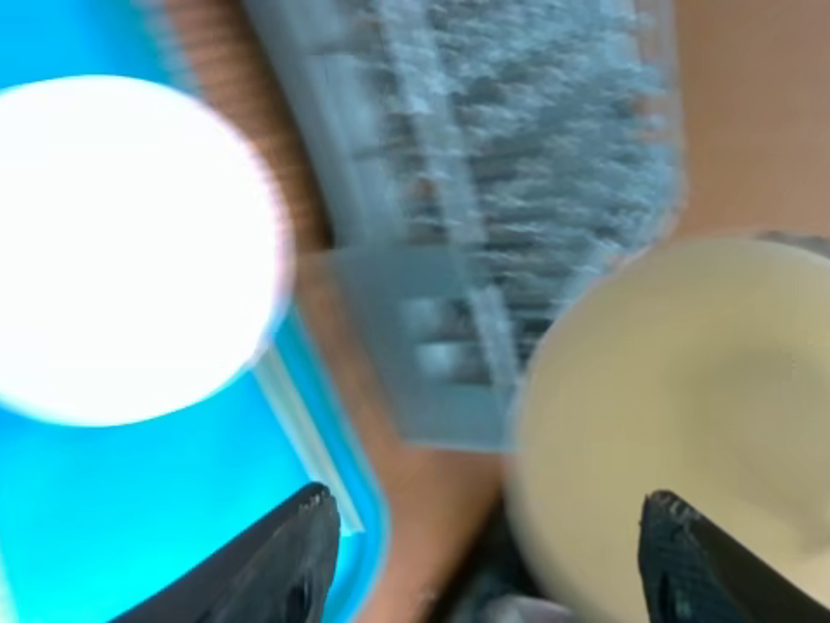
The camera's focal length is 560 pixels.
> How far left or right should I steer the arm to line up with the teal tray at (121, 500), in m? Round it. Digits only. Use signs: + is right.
-0.16
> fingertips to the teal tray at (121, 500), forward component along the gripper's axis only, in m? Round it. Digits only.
0.11
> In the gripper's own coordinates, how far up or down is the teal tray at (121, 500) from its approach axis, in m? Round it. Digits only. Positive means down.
0.11
